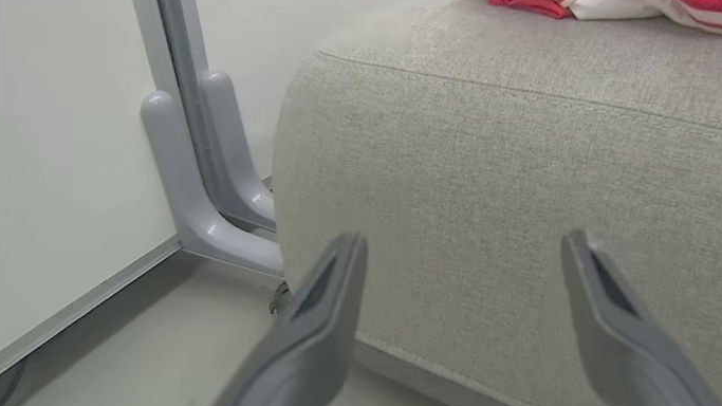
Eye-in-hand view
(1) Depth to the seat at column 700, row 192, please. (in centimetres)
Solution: 22.4
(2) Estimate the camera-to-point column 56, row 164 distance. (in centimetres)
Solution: 52.7
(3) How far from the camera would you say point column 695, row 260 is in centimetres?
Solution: 23.0
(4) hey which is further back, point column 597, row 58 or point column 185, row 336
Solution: point column 185, row 336
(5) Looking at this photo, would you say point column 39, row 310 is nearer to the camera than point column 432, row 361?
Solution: No.
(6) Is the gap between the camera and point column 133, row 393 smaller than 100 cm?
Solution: Yes.
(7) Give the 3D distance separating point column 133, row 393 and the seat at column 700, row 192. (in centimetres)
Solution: 55.3
